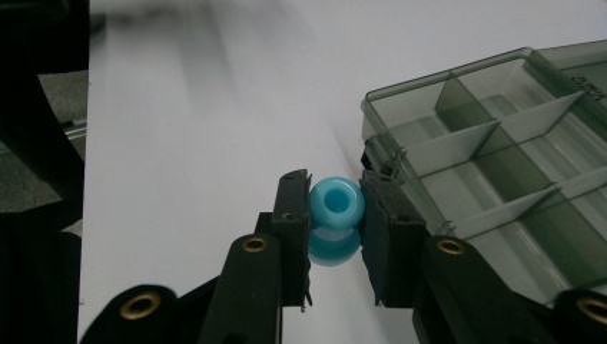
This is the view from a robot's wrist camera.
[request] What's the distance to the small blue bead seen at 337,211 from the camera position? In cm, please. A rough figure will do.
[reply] Approximately 8 centimeters.
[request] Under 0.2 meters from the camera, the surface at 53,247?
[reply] No.
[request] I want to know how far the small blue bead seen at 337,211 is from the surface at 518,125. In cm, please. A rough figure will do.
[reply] Approximately 18 centimeters.
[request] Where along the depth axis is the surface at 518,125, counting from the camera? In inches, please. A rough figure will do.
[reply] Approximately 8 inches.
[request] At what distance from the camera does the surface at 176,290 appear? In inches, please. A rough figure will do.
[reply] Approximately 7 inches.
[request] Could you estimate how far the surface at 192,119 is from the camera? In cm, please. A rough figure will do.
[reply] Approximately 26 centimeters.
